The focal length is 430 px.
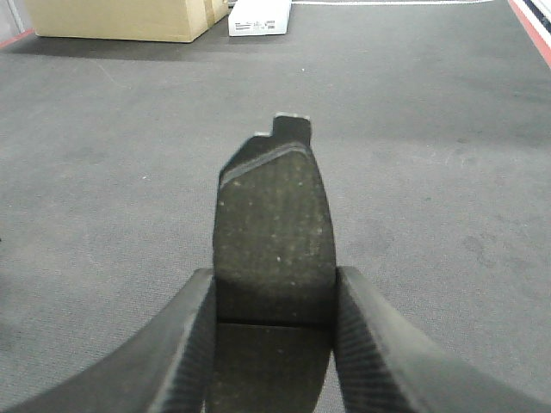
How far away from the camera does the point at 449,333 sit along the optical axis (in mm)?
377

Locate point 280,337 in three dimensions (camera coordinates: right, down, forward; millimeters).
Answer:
(2, 41, 120)

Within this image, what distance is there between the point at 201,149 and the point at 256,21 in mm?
525

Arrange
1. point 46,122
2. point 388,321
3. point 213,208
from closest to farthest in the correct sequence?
1. point 388,321
2. point 213,208
3. point 46,122

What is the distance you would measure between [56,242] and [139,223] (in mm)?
96

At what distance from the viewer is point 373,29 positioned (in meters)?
1.030

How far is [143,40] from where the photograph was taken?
41.77 inches

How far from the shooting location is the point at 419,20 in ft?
3.468

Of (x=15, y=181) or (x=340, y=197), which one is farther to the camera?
(x=15, y=181)

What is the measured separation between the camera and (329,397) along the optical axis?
337mm

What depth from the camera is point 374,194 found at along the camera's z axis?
1.746 feet

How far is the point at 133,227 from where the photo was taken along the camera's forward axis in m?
0.514

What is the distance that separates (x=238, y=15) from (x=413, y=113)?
0.559 meters

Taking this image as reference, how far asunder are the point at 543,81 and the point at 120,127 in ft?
2.415

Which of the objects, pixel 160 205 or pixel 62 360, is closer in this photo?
pixel 62 360

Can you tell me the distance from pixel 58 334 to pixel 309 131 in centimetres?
37.8

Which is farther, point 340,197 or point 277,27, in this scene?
point 277,27

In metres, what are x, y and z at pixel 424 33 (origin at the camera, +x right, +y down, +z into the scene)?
(0.346, -0.368, 0.983)

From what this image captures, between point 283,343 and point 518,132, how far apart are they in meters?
0.628

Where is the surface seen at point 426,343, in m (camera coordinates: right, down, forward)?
(0.030, 0.029, 0.083)

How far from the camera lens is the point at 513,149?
0.590 metres

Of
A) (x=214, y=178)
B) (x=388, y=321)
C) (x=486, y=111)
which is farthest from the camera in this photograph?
(x=486, y=111)

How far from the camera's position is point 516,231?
467 mm
